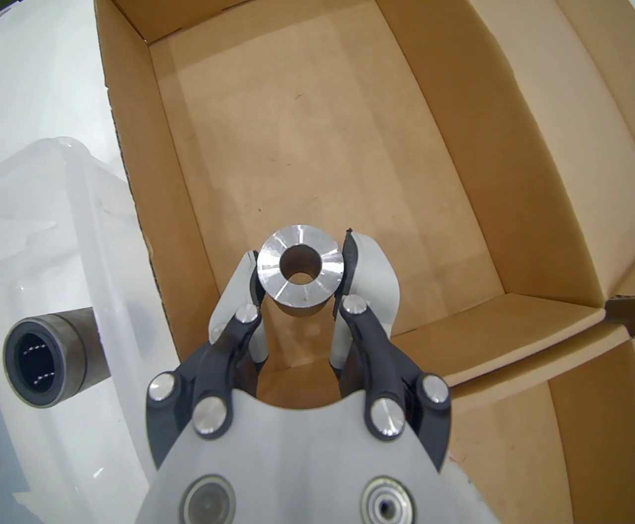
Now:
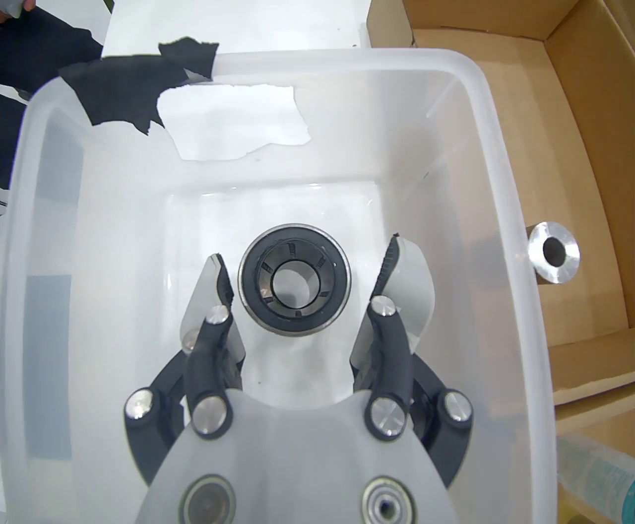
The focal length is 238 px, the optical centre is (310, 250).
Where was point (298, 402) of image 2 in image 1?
hidden
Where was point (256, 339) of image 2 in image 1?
[108, 385]
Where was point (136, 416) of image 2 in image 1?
on the gripper
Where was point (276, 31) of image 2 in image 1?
[69, 88]
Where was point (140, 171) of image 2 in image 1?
out of view
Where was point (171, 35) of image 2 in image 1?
out of view
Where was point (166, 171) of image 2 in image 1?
out of view
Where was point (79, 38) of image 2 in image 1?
out of view
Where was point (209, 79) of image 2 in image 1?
out of view
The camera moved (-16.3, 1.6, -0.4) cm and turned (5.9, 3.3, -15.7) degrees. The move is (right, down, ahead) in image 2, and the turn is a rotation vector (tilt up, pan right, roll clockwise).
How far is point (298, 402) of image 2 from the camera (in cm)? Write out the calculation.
In image 1: hidden, so can't triangulate
Depth by eye: about 16.1 cm
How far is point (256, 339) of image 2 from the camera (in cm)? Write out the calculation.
In image 1: (108, 385)
Lens distortion: too large to triangulate
Depth by eye: about 16.7 cm
